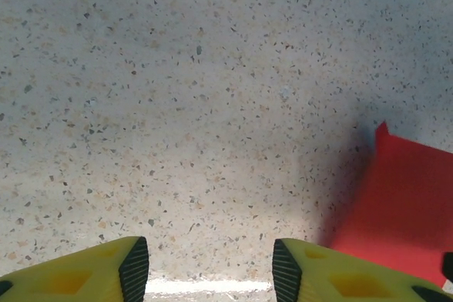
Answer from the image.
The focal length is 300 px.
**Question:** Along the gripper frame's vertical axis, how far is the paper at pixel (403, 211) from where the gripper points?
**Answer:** 0.064 m down

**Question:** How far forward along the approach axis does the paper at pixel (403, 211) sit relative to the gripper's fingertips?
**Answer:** 0.097 m

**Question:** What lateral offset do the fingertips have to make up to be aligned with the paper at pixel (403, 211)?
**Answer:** 0.134 m right

